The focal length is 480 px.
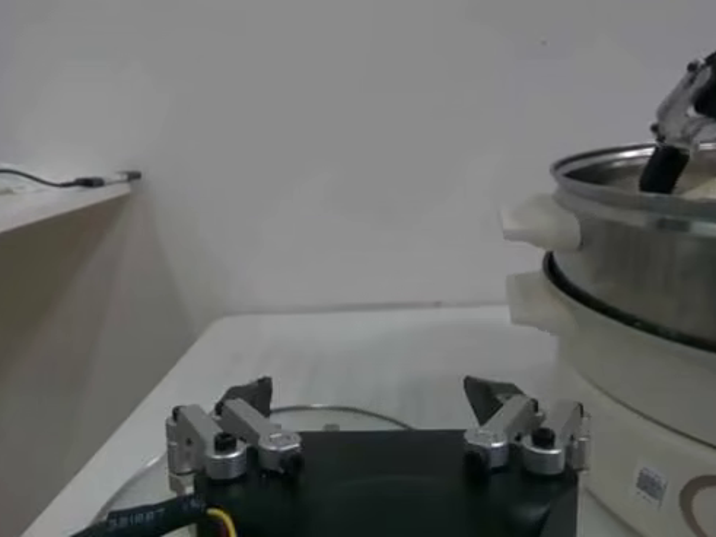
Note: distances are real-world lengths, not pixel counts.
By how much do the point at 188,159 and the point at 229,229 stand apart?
110 millimetres

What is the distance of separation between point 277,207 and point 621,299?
48.1 cm

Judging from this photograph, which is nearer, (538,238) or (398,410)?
(538,238)

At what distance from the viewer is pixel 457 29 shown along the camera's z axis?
22.29 inches

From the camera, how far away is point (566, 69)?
1.858ft

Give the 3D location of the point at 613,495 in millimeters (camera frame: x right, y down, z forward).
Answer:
(161, 143, 304)

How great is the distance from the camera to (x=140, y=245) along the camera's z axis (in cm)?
70.0

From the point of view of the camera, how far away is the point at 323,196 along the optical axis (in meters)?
0.649

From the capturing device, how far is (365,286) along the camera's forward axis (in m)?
0.684

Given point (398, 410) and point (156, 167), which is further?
point (156, 167)

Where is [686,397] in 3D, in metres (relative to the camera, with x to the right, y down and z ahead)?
(0.168, 0.066, 0.248)

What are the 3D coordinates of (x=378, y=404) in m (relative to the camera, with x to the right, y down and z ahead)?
(0.019, 0.133, 0.468)

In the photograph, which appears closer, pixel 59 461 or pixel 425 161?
pixel 425 161

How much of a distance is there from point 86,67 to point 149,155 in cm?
13.7

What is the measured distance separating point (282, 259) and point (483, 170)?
0.979 ft

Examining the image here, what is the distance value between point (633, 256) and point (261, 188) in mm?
498

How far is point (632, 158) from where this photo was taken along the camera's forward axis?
16.33 inches

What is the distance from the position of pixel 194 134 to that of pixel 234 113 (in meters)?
0.064

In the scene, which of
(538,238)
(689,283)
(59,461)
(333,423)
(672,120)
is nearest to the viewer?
(689,283)

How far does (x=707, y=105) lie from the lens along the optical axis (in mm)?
307

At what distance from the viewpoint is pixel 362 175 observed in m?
0.634

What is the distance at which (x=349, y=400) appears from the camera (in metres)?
0.481

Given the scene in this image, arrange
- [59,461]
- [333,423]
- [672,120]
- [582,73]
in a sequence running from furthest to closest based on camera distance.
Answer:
[59,461], [582,73], [333,423], [672,120]
